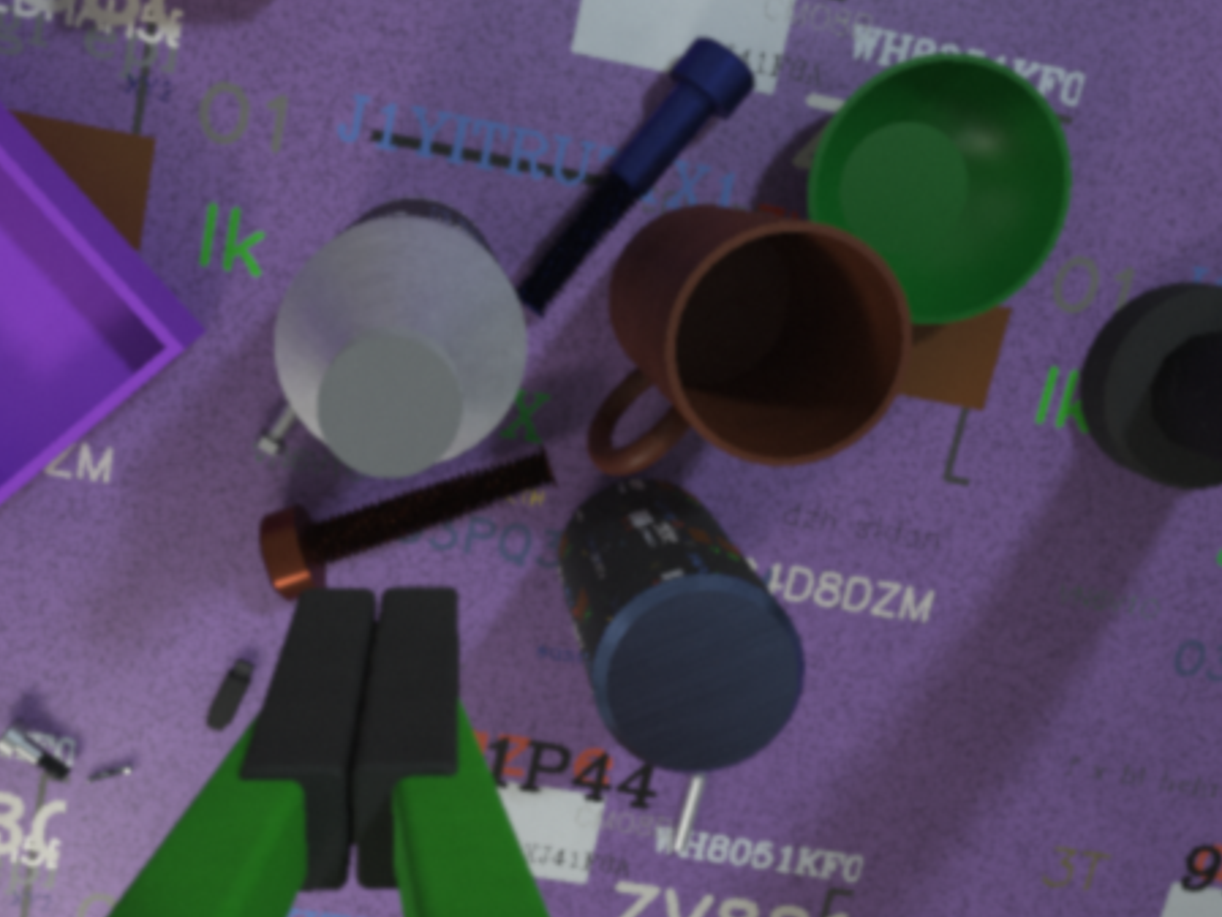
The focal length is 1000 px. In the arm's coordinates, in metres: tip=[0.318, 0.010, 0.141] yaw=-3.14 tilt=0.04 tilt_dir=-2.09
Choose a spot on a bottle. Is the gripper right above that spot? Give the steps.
Bottle: at (401, 371)
Going straight down, the gripper lands at: (404, 432)
Error right in the image ~ 0.000 m
Error up in the image ~ 0.013 m
Image right, in the arm's axes = (cos(yaw), sin(yaw)) = (cos(-3.14), sin(-3.14)) = (-1.000, -0.002)
Image up, in the arm's axes = (-sin(yaw), cos(yaw)) = (0.002, -1.000)
Move = error right * image right + error up * image up = 0.000 * (-1.000, -0.002) + 0.013 * (0.002, -1.000) = (0.000, -0.013) m
New position = tip + move = (0.318, 0.010) + (0.000, -0.013) = (0.318, -0.003) m
Distance to move = sqrt(0.000**2 + (-0.013)**2) = 0.013 m
Lined up (within 0.02 m)? 0.013 < 0.02, so yes
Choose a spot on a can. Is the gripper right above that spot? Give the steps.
Can: at (676, 629)
Going straight down, the gripper lands at: (404, 432)
Error right in the image ~ 0.086 m
Error up in the image ~ -0.101 m
Image right, in the arm's axes = (cos(yaw), sin(yaw)) = (cos(-3.14), sin(-3.14)) = (-1.000, -0.002)
Image up, in the arm's axes = (-sin(yaw), cos(yaw)) = (0.002, -1.000)
Move = error right * image right + error up * image up = 0.086 * (-1.000, -0.002) + (-0.101) * (0.002, -1.000) = (-0.086, 0.101) m
New position = tip + move = (0.318, 0.010) + (-0.086, 0.101) = (0.232, 0.111) m
Distance to move = sqrt((-0.086)**2 + 0.101**2) = 0.133 m
Lined up (within 0.02 m)? 0.133 >= 0.02, so no
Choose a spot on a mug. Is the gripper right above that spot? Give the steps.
Mug: at (752, 338)
Going straight down, the gripper lands at: (404, 432)
Error right in the image ~ 0.142 m
Error up in the image ~ -0.022 m, ignoring height (the point only appears above the landing spot because of the viewpoint)
Image right, in the arm's axes = (cos(yaw), sin(yaw)) = (cos(-3.14), sin(-3.14)) = (-1.000, -0.002)
Image up, in the arm's axes = (-sin(yaw), cos(yaw)) = (0.002, -1.000)
Move = error right * image right + error up * image up = 0.142 * (-1.000, -0.002) + (-0.022) * (0.002, -1.000) = (-0.142, 0.022) m
New position = tip + move = (0.318, 0.010) + (-0.142, 0.022) = (0.176, 0.032) m
Distance to move = sqrt((-0.142)**2 + 0.022**2) = 0.144 m
Lined up (within 0.02 m)? 0.144 >= 0.02, so no
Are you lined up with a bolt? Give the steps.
Bolt: at (276, 431)
Going straight down, the gripper lands at: (404, 432)
Error right in the image ~ -0.062 m
Error up in the image ~ -0.058 m
Image right, in the arm's axes = (cos(yaw), sin(yaw)) = (cos(-3.14), sin(-3.14)) = (-1.000, -0.002)
Image up, in the arm's axes = (-sin(yaw), cos(yaw)) = (0.002, -1.000)
Move = error right * image right + error up * image up = -0.062 * (-1.000, -0.002) + (-0.058) * (0.002, -1.000) = (0.062, 0.058) m
New position = tip + move = (0.318, 0.010) + (0.062, 0.058) = (0.380, 0.068) m
Distance to move = sqrt(0.062**2 + 0.058**2) = 0.085 m
Lined up (within 0.02 m)? 0.085 >= 0.02, so no
